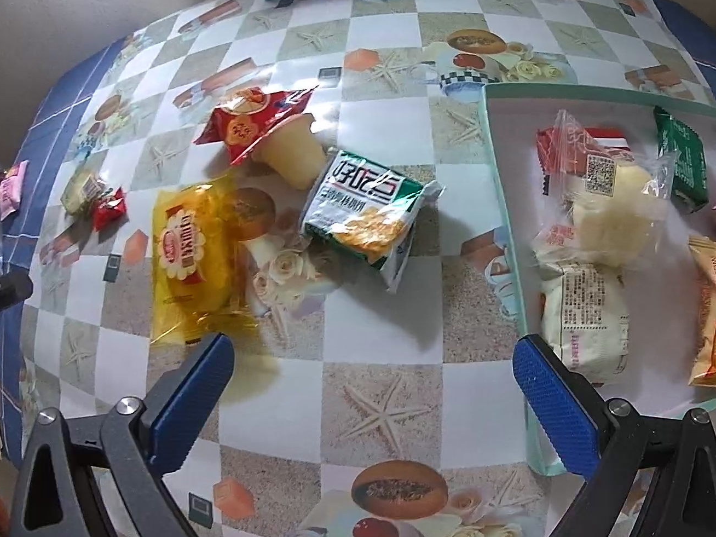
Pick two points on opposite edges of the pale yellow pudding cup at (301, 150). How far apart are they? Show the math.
Actual span ~ 3.9 cm
Edges: (273, 130), (324, 167)
Span in pixels = sqrt((324 - 273)**2 + (167 - 130)**2) = 63 px
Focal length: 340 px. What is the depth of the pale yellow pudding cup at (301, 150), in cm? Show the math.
Distance from the camera = focal length * actual span / span in pixels = 340 * 3.9 / 63 = 21.0 cm
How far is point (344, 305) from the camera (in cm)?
18.9
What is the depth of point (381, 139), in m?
0.226
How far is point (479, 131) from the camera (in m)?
0.219
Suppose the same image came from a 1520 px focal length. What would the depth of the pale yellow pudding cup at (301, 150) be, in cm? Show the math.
Distance from the camera = focal length * actual span / span in pixels = 1520 * 3.9 / 63 = 94.1 cm
